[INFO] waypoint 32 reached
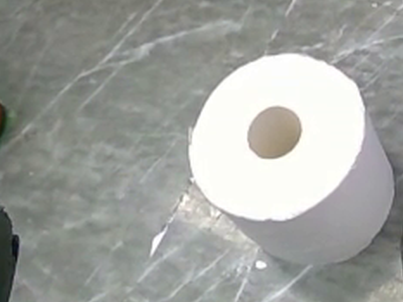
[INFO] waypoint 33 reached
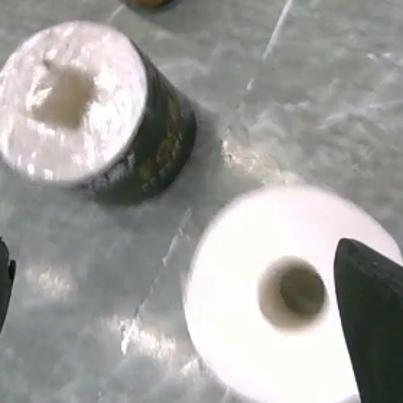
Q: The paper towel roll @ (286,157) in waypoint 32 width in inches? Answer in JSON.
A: {"estimate_in": 5.6}
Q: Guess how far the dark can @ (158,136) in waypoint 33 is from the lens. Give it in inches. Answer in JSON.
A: {"estimate_in": 13.6}
